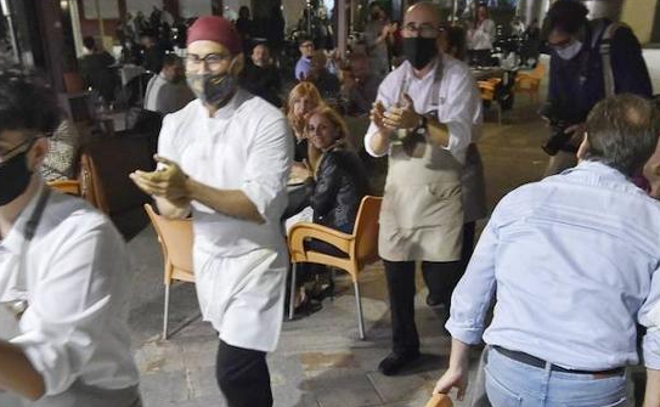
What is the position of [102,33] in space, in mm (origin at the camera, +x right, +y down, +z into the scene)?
(-6218, -4535, 19291)

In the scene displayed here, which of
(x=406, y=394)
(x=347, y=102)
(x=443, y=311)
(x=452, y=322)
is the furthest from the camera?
(x=347, y=102)

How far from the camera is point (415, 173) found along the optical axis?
12.9 feet

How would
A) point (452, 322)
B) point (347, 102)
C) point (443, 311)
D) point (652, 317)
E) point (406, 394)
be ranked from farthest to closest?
point (347, 102) → point (443, 311) → point (406, 394) → point (452, 322) → point (652, 317)

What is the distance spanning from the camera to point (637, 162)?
6.95 feet

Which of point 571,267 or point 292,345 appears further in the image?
point 292,345

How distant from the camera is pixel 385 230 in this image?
401 cm

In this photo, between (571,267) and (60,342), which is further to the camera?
(571,267)

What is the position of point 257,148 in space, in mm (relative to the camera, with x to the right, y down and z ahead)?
(-300, -211, 2836)

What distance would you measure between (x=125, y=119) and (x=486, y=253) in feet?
25.9

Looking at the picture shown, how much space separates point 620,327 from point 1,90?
5.92 ft

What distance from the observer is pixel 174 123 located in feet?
10.2

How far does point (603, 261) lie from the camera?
205 cm

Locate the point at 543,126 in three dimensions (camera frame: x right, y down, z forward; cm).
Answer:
(371, -127, 1223)

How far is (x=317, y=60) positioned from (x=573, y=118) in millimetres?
7159

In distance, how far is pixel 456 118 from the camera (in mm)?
3978

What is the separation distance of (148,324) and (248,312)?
2.21 metres

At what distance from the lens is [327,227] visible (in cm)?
471

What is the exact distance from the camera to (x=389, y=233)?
3.99 meters

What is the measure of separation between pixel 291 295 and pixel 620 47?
9.58 ft

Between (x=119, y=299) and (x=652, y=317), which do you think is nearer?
(x=119, y=299)

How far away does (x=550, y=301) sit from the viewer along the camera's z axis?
210 cm

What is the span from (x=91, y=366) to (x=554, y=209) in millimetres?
1420
